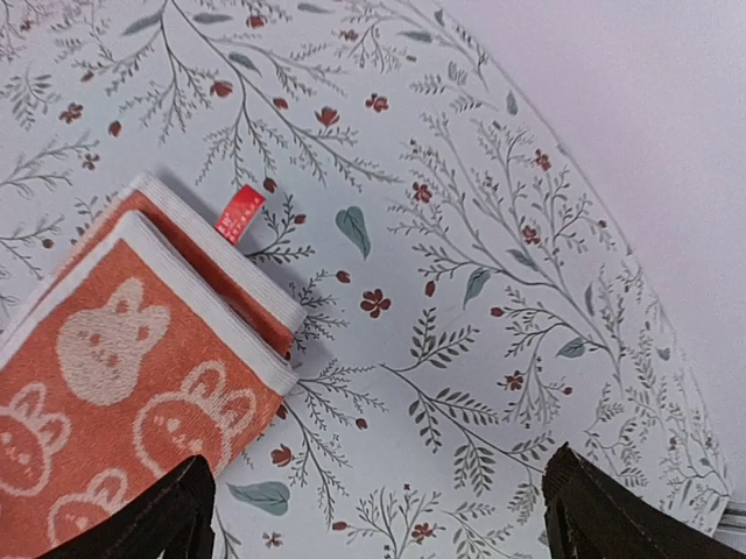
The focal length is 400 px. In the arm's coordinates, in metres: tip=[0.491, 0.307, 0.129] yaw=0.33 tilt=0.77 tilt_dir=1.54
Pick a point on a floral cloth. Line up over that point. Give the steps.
Floral cloth: pixel (485, 328)
Spot straight below the gripper: (310, 430)
Gap right in the image: about 0.111 m
Gap up in the image: about 0.057 m
Image right, in the arm's axes = (cos(yaw), sin(yaw)) = (cos(0.33), sin(0.33)) = (0.946, 0.324)
Image up, in the arm's axes = (-sin(yaw), cos(yaw)) = (-0.324, 0.946)
Move = gap right * image right + gap up * image up = 0.111 * (0.946, 0.324) + 0.057 * (-0.324, 0.946) = (0.087, 0.090) m
Target = tip + move = (0.491, 0.307) + (0.087, 0.090) = (0.578, 0.397) m
Length of the move = sqrt(0.087^2 + 0.090^2) = 0.125 m
Lined up before the move (within 0.02 m)? 0.125 >= 0.02, so no
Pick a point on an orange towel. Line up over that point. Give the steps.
Orange towel: pixel (135, 373)
Spot straight below the gripper: (310, 430)
Gap right in the image: about -0.089 m
Gap up in the image: about 0.027 m
Image right, in the arm's axes = (cos(yaw), sin(yaw)) = (cos(0.33), sin(0.33)) = (0.946, 0.324)
Image up, in the arm's axes = (-sin(yaw), cos(yaw)) = (-0.324, 0.946)
Move = gap right * image right + gap up * image up = -0.089 * (0.946, 0.324) + 0.027 * (-0.324, 0.946) = (-0.093, -0.003) m
Target = tip + move = (0.491, 0.307) + (-0.093, -0.003) = (0.398, 0.304) m
Length of the move = sqrt((-0.093)^2 + (-0.003)^2) = 0.093 m
Lined up before the move (within 0.02 m)? 0.093 >= 0.02, so no
